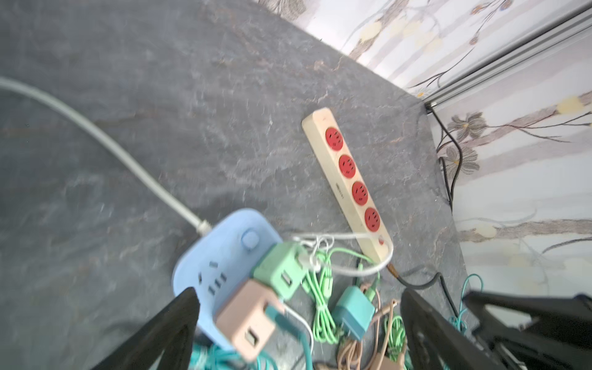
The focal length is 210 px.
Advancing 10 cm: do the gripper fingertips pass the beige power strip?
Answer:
No.
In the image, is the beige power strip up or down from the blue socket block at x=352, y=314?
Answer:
Up.
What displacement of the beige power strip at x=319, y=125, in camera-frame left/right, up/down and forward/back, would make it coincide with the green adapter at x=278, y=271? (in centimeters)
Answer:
4.6 cm to the left; 14.6 cm down; 14.5 cm back.
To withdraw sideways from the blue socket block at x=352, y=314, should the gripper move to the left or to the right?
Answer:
Left.
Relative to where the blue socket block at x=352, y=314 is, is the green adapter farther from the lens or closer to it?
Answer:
Closer.
